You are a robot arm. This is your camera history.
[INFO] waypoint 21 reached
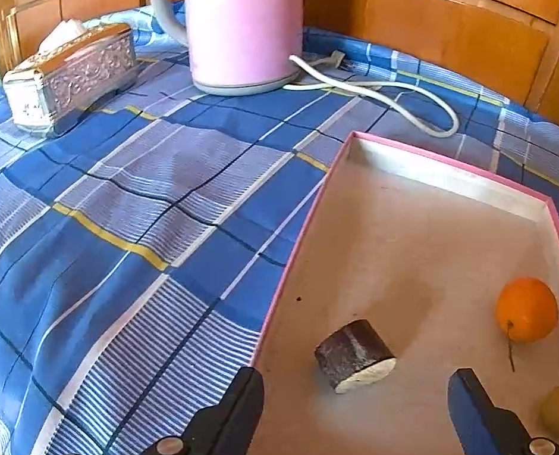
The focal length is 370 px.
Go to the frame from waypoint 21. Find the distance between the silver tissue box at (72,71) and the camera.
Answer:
37.6 centimetres
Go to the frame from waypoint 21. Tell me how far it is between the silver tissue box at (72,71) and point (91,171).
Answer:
17.0 centimetres
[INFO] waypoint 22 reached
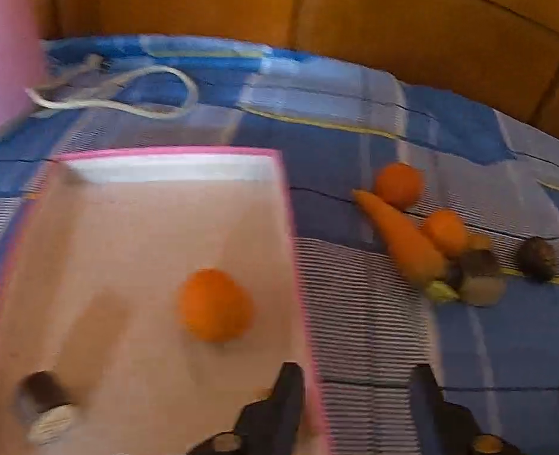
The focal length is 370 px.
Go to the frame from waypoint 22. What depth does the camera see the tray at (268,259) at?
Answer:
24.2 centimetres
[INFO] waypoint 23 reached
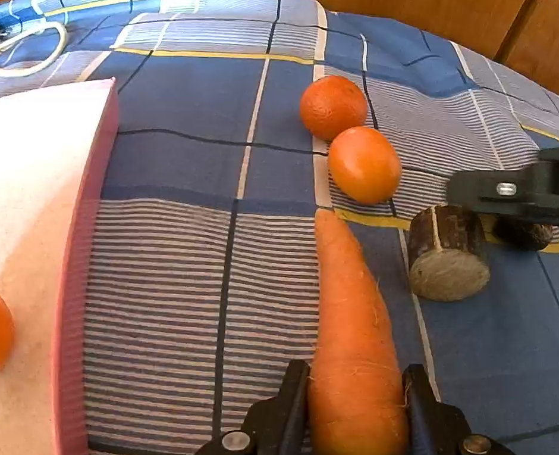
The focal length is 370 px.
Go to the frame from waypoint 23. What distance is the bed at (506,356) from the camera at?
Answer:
12.9 centimetres
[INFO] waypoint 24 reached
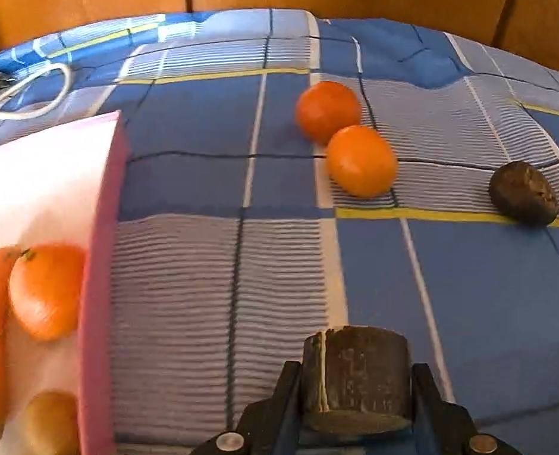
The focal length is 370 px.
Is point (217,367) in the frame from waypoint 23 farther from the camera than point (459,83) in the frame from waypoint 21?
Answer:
no
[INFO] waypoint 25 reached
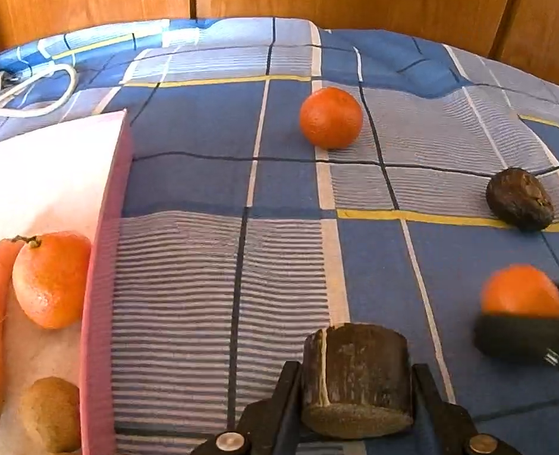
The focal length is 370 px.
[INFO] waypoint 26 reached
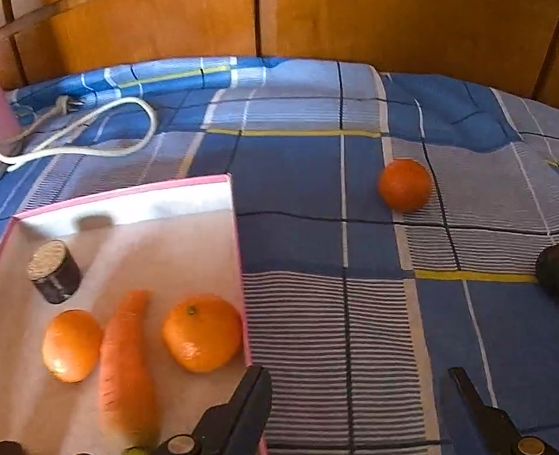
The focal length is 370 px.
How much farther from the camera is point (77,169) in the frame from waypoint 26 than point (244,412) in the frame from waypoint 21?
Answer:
24.0 centimetres
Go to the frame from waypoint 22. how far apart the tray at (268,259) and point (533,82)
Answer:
49.3 centimetres
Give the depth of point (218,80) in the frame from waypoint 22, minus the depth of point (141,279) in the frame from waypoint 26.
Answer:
19.0 centimetres
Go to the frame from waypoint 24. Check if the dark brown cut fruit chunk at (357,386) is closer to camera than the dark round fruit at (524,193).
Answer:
yes
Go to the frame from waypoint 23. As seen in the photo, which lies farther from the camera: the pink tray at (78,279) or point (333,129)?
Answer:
point (333,129)
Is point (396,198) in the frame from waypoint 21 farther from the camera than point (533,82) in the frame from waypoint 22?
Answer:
no
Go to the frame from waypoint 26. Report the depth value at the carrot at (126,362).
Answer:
16.2 centimetres
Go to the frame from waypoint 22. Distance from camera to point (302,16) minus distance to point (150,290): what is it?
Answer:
21.4 centimetres
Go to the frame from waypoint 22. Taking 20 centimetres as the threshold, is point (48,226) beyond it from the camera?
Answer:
yes
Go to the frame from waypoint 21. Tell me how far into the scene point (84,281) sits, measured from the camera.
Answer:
21.9 centimetres
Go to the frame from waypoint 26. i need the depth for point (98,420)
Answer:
16.0 centimetres
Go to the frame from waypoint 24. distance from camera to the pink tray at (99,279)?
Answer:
13.2 centimetres
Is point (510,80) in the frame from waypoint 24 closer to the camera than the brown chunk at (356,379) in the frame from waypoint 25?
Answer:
no
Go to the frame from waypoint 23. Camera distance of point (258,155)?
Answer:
19.4 centimetres
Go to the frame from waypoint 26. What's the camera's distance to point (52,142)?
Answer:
37.6 centimetres
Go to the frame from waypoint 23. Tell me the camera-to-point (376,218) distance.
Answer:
17.5 centimetres
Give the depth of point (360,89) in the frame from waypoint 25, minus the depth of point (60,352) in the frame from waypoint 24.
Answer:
16.1 centimetres
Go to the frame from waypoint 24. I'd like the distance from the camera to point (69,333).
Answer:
12.3 centimetres
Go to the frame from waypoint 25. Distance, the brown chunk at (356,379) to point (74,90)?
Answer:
34.2 centimetres
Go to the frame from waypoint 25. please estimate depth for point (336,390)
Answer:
9.0 centimetres
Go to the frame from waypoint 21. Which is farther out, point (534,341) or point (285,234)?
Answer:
point (285,234)
